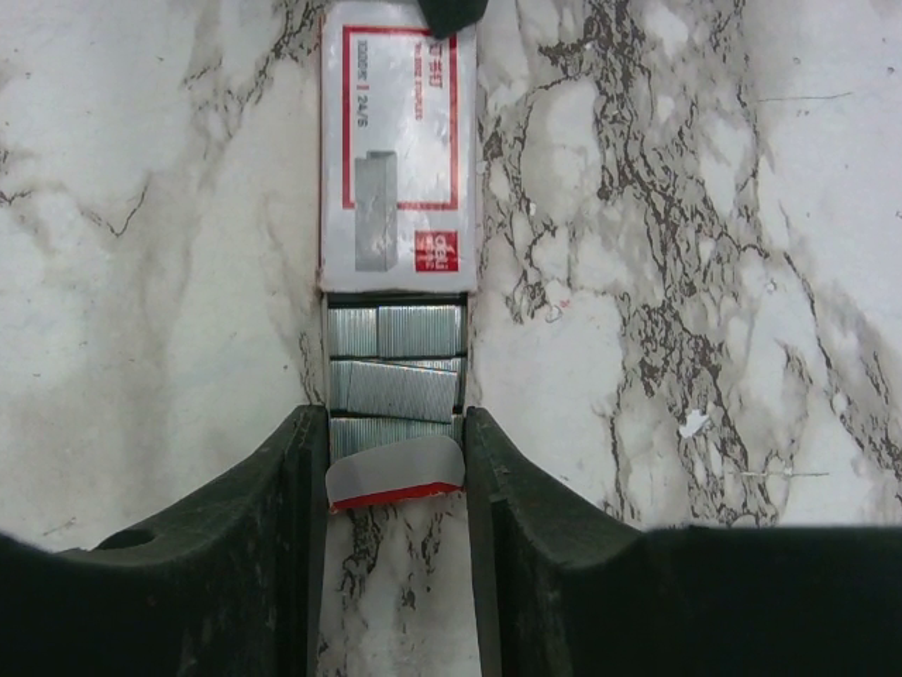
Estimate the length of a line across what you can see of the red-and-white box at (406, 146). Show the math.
Real size ~ 3.5 cm
Edge pixels: (322, 146), (474, 146)
Apparent size = 474 - 322 = 152 px
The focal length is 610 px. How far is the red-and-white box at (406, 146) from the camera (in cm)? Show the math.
Distance from the camera = focal length * real size / apparent size = 610 * 3.5 / 152 = 14.0 cm
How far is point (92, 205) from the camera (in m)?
0.149
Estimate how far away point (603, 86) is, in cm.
17.0
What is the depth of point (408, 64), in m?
0.141
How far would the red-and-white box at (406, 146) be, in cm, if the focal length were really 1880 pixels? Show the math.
Distance from the camera = focal length * real size / apparent size = 1880 * 3.5 / 152 = 43.3 cm
